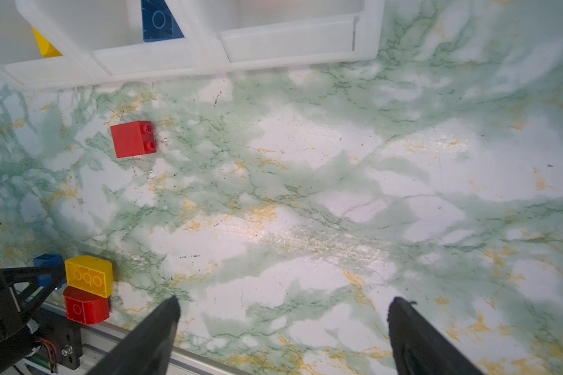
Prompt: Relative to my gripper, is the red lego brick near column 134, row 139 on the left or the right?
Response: left

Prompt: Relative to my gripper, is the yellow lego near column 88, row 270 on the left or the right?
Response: left

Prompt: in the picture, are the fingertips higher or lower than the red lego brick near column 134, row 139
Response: lower

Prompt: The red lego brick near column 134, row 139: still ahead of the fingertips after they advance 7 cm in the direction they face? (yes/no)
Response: yes

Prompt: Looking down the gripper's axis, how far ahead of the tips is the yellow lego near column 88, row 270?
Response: 14.7 cm

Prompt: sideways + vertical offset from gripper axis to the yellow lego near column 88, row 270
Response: left 22.4 cm; down 13.4 cm

